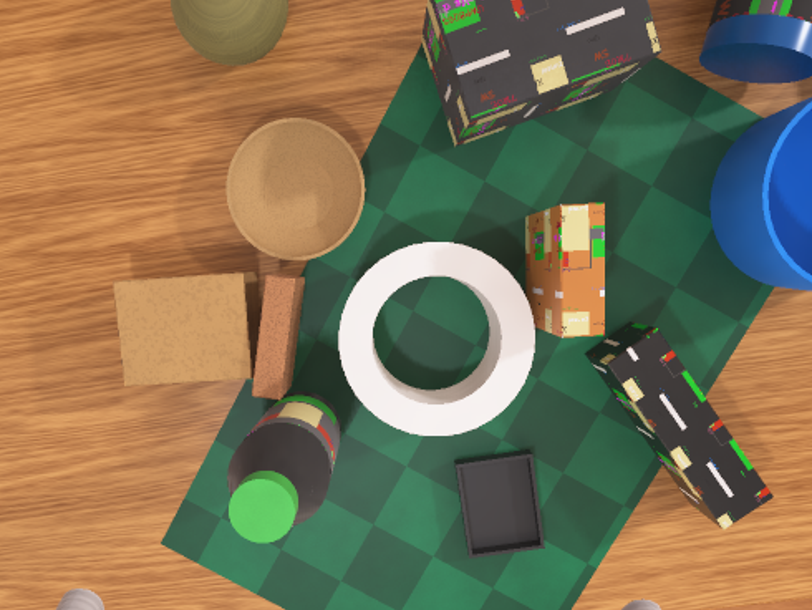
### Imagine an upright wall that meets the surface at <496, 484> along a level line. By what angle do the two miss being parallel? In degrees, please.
90

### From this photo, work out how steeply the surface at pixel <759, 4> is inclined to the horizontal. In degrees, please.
37

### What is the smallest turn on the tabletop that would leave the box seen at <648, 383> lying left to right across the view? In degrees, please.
54

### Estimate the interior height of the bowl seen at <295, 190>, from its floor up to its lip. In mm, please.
19

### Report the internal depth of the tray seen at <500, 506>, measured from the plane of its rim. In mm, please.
9

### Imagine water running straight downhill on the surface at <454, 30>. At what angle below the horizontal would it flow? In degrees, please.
1

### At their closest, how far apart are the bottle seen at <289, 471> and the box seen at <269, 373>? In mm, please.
5

